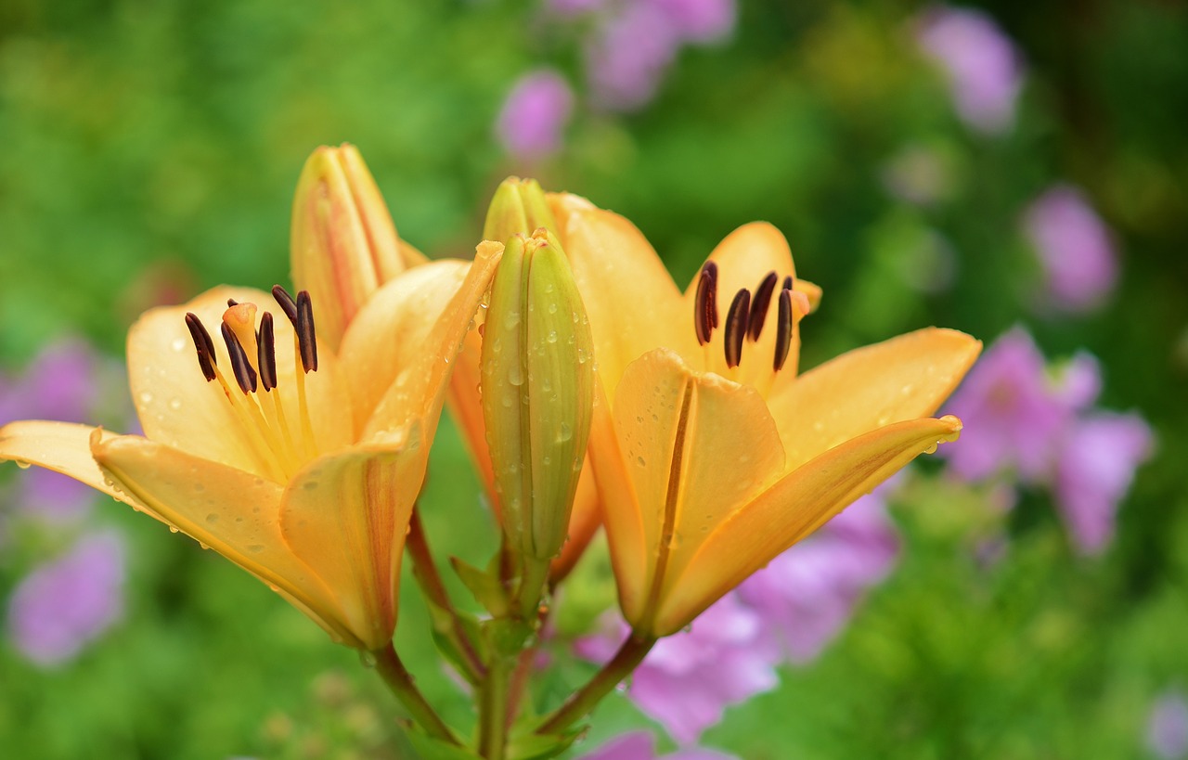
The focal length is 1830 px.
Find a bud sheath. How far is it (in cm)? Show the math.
Position in the image: (537, 393)
Edges: (537, 232), (537, 560)
Size in the image = 560 - 232 = 328 px
True size ≈ 7.6 cm
Depth = focal length × true size / size in the image = 1830 × 7.6 / 328 = 42.4 cm
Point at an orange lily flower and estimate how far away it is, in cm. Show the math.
Position in the image: (732, 412)
Edges: (568, 195), (807, 534)
Size in the image = √((807 - 568)² + (534 - 195)²) = 415 px
True size ≈ 10.3 cm
Depth = focal length × true size / size in the image = 1830 × 10.3 / 415 = 45.4 cm
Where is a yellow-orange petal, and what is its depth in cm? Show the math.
Position in the image: (794, 512)
Edges: (653, 631), (953, 417)
Size in the image = √((953 - 653)² + (631 - 417)²) = 369 px
True size ≈ 8.8 cm
Depth = focal length × true size / size in the image = 1830 × 8.8 / 369 = 43.6 cm
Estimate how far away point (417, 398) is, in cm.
42.1
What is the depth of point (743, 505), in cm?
44.0
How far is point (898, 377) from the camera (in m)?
0.47
